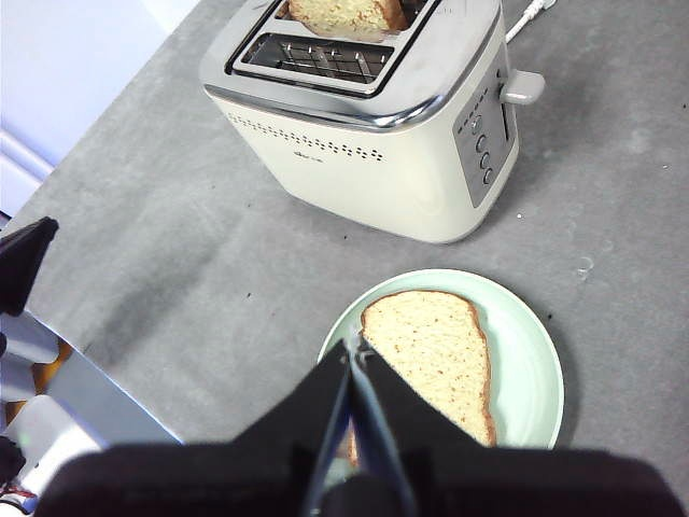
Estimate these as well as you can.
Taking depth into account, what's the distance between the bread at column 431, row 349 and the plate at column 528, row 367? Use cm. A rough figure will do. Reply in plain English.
In the real scene, the bread at column 431, row 349 and the plate at column 528, row 367 are separated by 8 cm, point to point.
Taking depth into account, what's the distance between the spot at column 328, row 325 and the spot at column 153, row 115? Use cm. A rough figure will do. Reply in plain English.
In the real scene, the spot at column 328, row 325 and the spot at column 153, row 115 are separated by 51 cm, point to point.
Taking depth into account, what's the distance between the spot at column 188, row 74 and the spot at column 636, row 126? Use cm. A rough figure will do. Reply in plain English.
In the real scene, the spot at column 188, row 74 and the spot at column 636, row 126 are separated by 65 cm, point to point.
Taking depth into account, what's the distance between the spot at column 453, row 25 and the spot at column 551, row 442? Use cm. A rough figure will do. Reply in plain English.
In the real scene, the spot at column 453, row 25 and the spot at column 551, row 442 are separated by 30 cm, point to point.
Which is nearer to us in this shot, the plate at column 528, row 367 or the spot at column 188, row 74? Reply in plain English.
Of the two, the plate at column 528, row 367 and the spot at column 188, row 74, the one nearest the camera is the plate at column 528, row 367.
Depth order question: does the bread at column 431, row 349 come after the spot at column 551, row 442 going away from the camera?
Yes.
